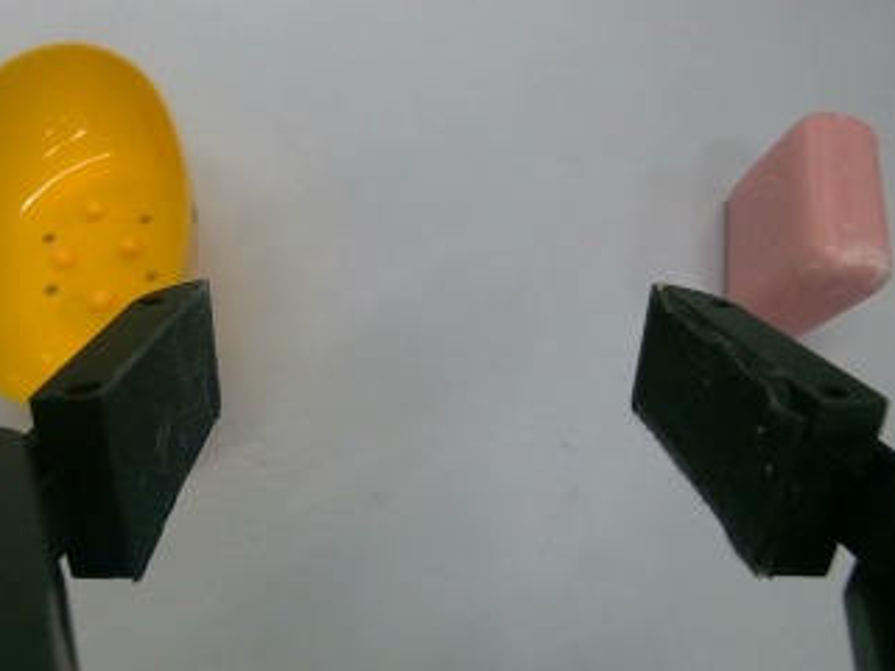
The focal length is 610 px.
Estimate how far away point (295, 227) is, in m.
0.243
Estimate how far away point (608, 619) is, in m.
0.190
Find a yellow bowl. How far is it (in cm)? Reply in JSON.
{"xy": [54, 233], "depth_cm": 20.3}
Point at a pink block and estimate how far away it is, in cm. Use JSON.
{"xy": [815, 222], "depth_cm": 20.5}
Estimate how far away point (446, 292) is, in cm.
23.6
